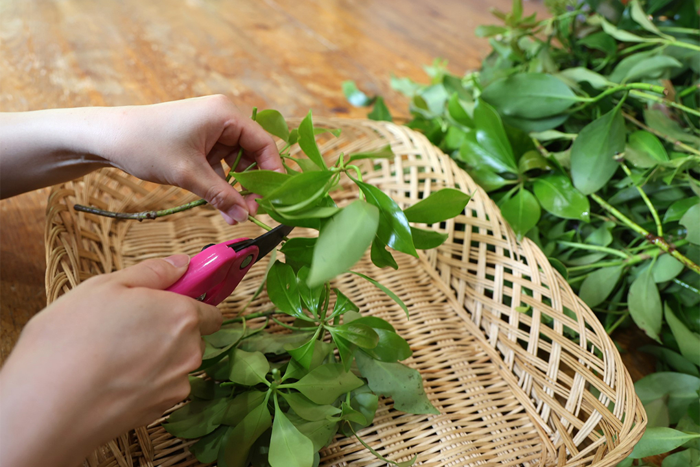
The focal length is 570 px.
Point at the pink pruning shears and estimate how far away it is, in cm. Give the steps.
Pixel: (225, 265)
Edges: (180, 293), (289, 226)
Span in pixels = sqrt((289 - 180)^2 + (293 - 226)^2) = 128 px
Real span: about 9.4 cm
Distance from the camera = focal length * real span / span in pixels = 570 * 9.4 / 128 = 41.9 cm
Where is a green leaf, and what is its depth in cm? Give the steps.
Pixel: (529, 95)
Edges: (481, 95), (580, 99)
Span in pixels = sqrt((580 - 481)^2 + (99 - 95)^2) = 99 px
Real span: about 11.1 cm
Distance from the camera = focal length * real span / span in pixels = 570 * 11.1 / 99 = 63.9 cm
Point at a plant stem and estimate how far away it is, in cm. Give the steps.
Pixel: (139, 213)
Edges: (76, 209), (206, 202)
Span in pixels = sqrt((206 - 76)^2 + (209 - 202)^2) = 130 px
Real span: about 11.1 cm
Distance from the camera = focal length * real span / span in pixels = 570 * 11.1 / 130 = 48.7 cm
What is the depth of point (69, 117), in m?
0.466
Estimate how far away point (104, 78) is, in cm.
81.7
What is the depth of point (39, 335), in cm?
32.3
